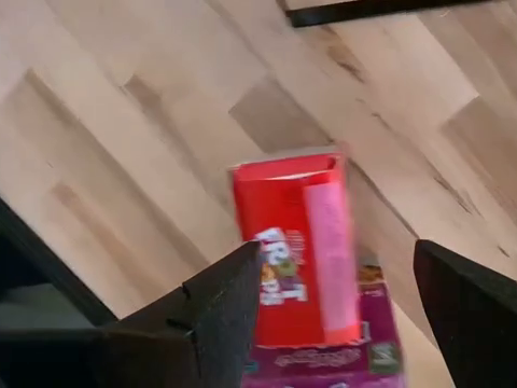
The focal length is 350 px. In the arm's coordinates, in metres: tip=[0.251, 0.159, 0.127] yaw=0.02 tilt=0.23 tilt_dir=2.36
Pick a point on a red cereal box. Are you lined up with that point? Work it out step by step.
Red cereal box: pixel (292, 250)
Spot straight below the gripper: (345, 237)
Gap right in the picture ≈ -0.018 m
Gap up in the picture ≈ -0.005 m
Picture right, in the arm's axes = (cos(yaw), sin(yaw)) = (cos(0.02), sin(0.02)) = (1.000, 0.020)
Picture up, in the arm's axes = (-sin(yaw), cos(yaw)) = (-0.020, 1.000)
Move = gap right × picture right + gap up × picture up = -0.018 × (1.000, 0.020) + (-0.005) × (-0.020, 1.000) = (-0.018, -0.005) m
Goal = tip + move = (0.251, 0.159) + (-0.018, -0.005) = (0.233, 0.154) m
Distance to move = √((-0.018)² + (-0.005)²) = 0.019 m
Lined up (within 0.02 m)? 0.019 < 0.02, so yes
